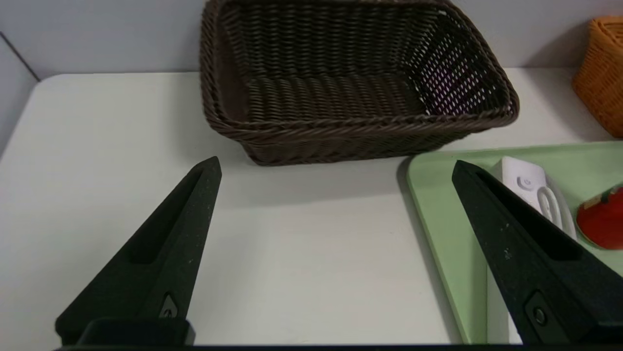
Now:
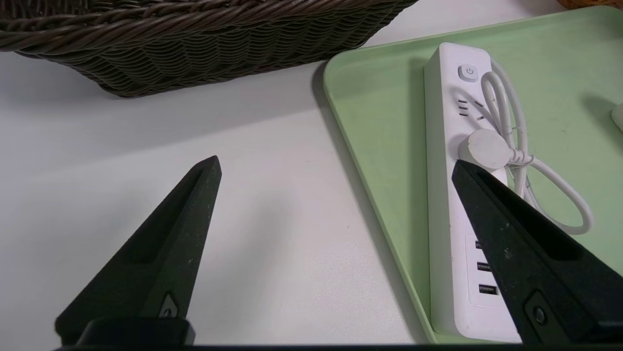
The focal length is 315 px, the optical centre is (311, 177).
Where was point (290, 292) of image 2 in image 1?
[370, 336]
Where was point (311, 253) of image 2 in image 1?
[389, 307]
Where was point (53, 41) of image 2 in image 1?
[260, 136]
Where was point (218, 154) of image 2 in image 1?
[324, 217]
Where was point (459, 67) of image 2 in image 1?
[518, 177]
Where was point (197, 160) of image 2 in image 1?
[308, 219]
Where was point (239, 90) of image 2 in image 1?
[341, 171]
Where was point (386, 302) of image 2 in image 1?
out of view
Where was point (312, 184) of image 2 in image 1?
[393, 252]
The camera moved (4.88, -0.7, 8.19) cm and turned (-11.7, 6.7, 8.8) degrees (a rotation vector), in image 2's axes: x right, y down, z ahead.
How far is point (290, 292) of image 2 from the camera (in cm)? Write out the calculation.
Match in image 1: (370, 336)
Lens distortion: small
Without the rotation = (370, 336) rotated by (11.7, -6.7, -8.8) degrees = (346, 253)
Shift in x = 346 - 290 = 56 px
Pixels from centre = 346 - 311 = 35 px
Depth = (focal length · move right - pixels from centre · move ahead) / shift = (315 · 4.88 - 35 · 8.19) / 56 = (1537.2 - 286.65) / 56 = 1250.55 / 56 = 22.3 cm
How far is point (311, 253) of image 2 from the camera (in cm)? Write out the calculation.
Match in image 1: (389, 307)
Lens distortion: small
Without the rotation = (389, 307) rotated by (11.7, -6.7, -8.8) degrees = (360, 225)
Shift in x = 360 - 311 = 49 px
Pixels from centre = 360 - 311 = 49 px
Depth = (focal length · move right - pixels from centre · move ahead) / shift = (315 · 4.88 - 49 · 8.19) / 49 = (1537.2 - 401.31) / 49 = 1135.89 / 49 = 23.2 cm
